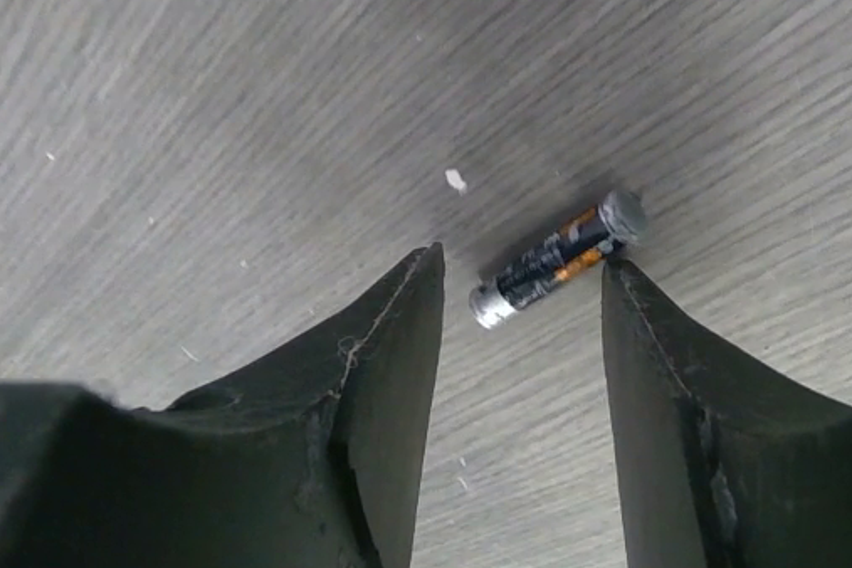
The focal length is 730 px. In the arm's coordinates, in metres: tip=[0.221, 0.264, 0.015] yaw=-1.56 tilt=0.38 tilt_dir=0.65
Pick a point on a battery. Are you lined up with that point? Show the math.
Battery: pixel (607, 227)
Going straight down, the gripper lands at: (520, 274)
Gap right in the picture ≈ 0.017 m
Gap up in the picture ≈ 0.015 m
Picture right, in the arm's axes = (cos(yaw), sin(yaw)) = (cos(-1.56), sin(-1.56)) = (0.011, -1.000)
Picture up, in the arm's axes = (-sin(yaw), cos(yaw)) = (1.000, 0.011)
Move = gap right × picture right + gap up × picture up = 0.017 × (0.011, -1.000) + 0.015 × (1.000, 0.011) = (0.015, -0.017) m
Goal = tip + move = (0.221, 0.264) + (0.015, -0.017) = (0.236, 0.247) m
Length of the move = √(0.015² + (-0.017)²) = 0.023 m
Lined up (within 0.02 m)? 0.023 ≥ 0.02, so no
